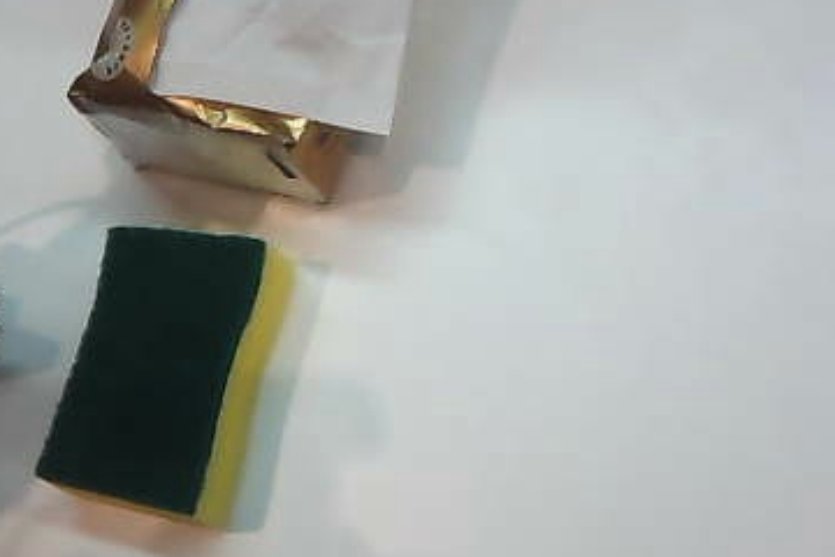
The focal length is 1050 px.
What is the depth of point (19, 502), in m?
0.43
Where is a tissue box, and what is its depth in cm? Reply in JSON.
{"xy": [274, 152], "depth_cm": 36.7}
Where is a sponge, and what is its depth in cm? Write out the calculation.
Pixel: (151, 425)
Edges: (130, 505), (202, 234)
Size in pixels = sqrt((202 - 130)^2 + (505 - 234)^2) = 280 px
Actual size ≈ 10.2 cm
Distance from the camera = focal length * actual size / size in pixels = 1050 * 10.2 / 280 = 38.2 cm
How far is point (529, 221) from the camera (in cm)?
36.8
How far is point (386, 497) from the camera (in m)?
0.36
